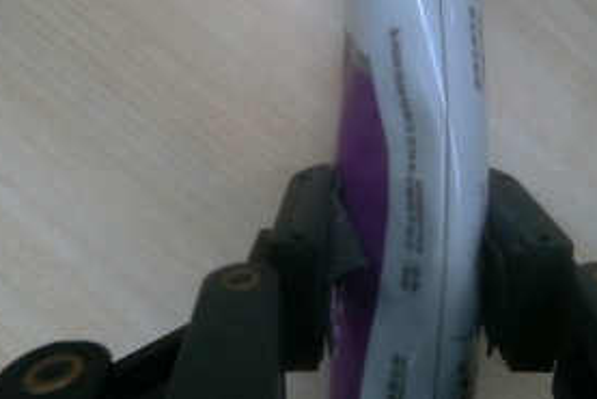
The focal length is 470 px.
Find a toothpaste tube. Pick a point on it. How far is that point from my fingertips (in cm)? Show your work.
Where the fingertips would meet: at (391, 197), depth: about 11.2 cm
Toothpaste tube: at (410, 143), depth: about 7.8 cm
Ahead = object depth - fingertip depth = 7.8 - 11.2 = -3.4 cm
Right of the fingertips: about 0.0 cm
Down from the fingertips: about -1.1 cm
Distance = sqrt(ahead^2 + right^2 + down^2) = sqrt((-3.4)^2 + 0.0^2 + (-1.1)^2) = 3.6 cm
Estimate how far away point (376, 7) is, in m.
0.079
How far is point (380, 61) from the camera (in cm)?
7.9
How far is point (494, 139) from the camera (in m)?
0.116
